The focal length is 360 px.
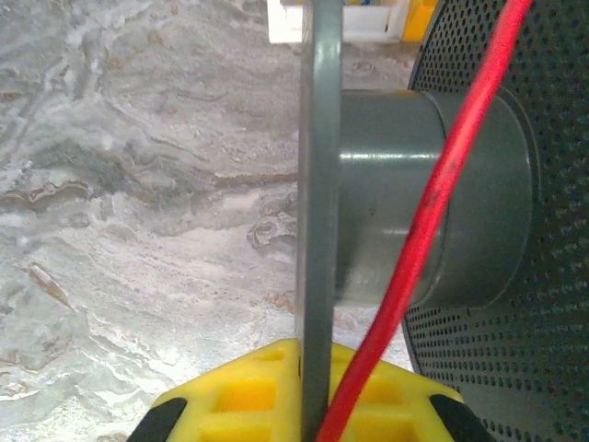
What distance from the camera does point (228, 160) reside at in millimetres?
339

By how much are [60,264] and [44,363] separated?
87mm

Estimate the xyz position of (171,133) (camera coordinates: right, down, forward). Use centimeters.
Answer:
(-11.9, -8.3, 33.8)

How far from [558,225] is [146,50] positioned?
36.7cm

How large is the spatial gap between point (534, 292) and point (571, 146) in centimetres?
4.2

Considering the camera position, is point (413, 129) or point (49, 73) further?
point (49, 73)

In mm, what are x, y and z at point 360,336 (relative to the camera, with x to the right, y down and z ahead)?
(57, 106, 333)

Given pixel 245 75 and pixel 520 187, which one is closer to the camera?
pixel 520 187

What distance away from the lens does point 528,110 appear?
106 millimetres

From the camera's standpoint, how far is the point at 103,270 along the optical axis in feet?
1.062

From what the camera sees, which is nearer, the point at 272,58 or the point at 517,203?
the point at 517,203

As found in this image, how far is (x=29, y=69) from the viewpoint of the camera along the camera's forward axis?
0.334 metres

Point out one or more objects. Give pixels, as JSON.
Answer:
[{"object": "red cable", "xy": [433, 203]}]

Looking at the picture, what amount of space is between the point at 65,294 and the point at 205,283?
12.5 centimetres

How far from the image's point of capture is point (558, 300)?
97 mm

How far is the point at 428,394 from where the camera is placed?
63 mm

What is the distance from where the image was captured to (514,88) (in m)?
0.111

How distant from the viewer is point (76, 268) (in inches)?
12.70
